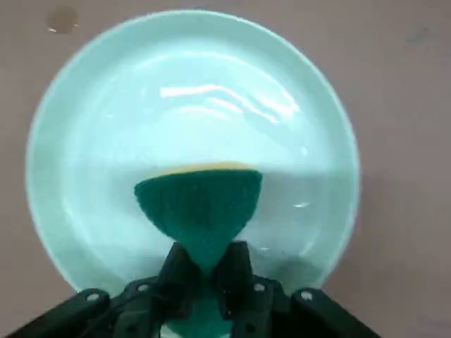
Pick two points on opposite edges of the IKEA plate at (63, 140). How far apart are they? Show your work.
Real size ≈ 18.5 cm
Edge pixels: (26, 153), (356, 150)
Apparent size = √((356 - 26)² + (153 - 150)²) = 330 px
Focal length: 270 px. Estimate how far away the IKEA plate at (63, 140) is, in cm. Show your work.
Depth = focal length · real size / apparent size = 270 · 18.5 / 330 = 15.1 cm
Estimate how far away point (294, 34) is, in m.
0.16
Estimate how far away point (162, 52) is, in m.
0.16
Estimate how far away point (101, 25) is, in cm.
16.3
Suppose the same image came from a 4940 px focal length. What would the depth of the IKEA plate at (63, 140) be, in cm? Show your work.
Depth = focal length · real size / apparent size = 4940 · 18.5 / 330 = 276.9 cm
